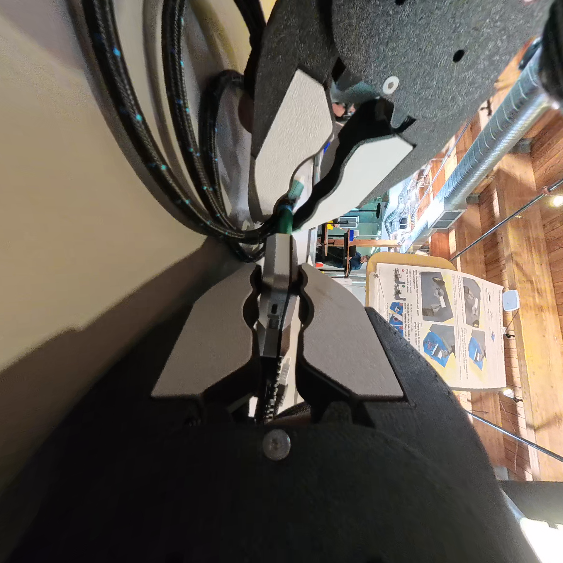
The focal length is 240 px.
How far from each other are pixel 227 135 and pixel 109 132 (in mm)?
87

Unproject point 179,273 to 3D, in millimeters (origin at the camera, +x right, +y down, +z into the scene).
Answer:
(-46, -3, 106)

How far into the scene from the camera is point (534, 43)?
7.806 feet

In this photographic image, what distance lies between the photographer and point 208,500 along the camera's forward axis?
4.2 cm

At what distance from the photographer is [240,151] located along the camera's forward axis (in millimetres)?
163

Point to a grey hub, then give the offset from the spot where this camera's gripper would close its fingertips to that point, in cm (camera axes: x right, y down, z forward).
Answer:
(275,256), offset (-0.2, -0.4, -2.6)

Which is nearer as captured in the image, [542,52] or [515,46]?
[542,52]

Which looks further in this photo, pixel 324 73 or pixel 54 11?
pixel 324 73

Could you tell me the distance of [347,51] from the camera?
8.3cm

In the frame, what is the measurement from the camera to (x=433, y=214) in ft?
14.368

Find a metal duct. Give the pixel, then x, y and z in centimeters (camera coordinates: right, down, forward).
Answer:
(487, 146), at (249.8, -163.7, 286.4)

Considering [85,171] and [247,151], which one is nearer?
[85,171]

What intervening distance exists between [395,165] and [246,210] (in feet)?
0.333

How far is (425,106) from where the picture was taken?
0.099 meters

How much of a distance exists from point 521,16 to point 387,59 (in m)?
0.042

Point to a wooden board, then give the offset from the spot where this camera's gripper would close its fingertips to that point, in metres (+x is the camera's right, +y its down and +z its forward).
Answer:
(412,260), offset (0.340, -0.047, 0.469)

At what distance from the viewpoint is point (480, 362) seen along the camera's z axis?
1.905 feet

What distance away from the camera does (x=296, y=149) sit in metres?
0.116

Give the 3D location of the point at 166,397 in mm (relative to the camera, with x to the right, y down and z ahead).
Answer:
(-31, 31, 63)

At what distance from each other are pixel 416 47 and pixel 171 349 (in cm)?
13.3
